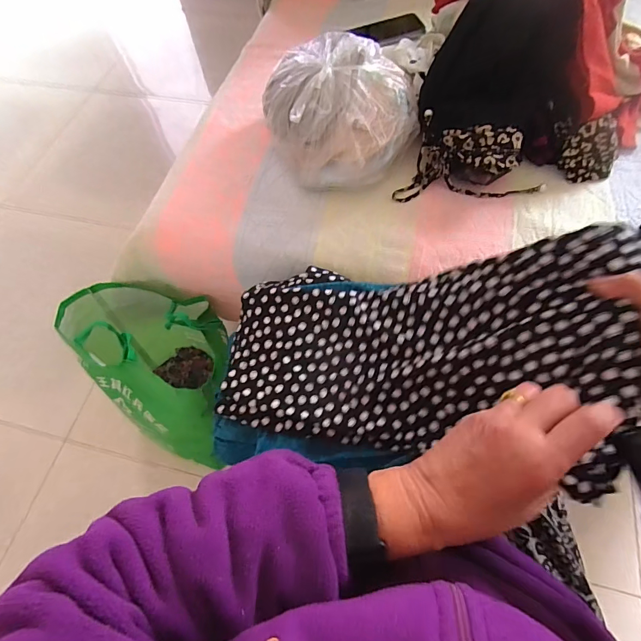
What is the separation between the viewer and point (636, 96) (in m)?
0.565

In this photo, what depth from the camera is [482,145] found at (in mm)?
501

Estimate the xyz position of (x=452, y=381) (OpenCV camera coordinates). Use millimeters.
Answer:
(123, 57, 359)

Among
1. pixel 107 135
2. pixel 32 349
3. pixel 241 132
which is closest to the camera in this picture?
pixel 241 132

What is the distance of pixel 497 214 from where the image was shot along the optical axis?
53.3 centimetres

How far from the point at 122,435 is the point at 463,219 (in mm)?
829

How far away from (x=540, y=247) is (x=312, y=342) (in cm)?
23.6

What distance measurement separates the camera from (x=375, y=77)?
526 millimetres

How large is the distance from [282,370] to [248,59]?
2.298 feet

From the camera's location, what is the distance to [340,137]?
52.6cm

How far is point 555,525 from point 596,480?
0.131 meters

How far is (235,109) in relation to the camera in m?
0.690

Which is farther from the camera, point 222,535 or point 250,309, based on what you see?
point 250,309

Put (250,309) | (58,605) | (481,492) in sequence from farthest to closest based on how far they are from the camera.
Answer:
1. (250,309)
2. (481,492)
3. (58,605)

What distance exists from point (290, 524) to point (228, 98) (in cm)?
72.8

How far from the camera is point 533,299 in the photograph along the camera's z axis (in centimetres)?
34.1

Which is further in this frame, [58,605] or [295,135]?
[295,135]

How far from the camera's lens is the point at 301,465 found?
271mm

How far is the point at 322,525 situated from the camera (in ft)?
0.762

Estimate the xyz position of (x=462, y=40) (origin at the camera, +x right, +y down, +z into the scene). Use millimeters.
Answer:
(187, -369, 507)

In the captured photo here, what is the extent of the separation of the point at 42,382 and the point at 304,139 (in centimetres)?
92.9

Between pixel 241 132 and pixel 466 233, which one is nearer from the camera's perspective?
pixel 466 233

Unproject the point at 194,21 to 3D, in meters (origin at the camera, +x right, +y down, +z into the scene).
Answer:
(-0.744, -1.771, 2.279)
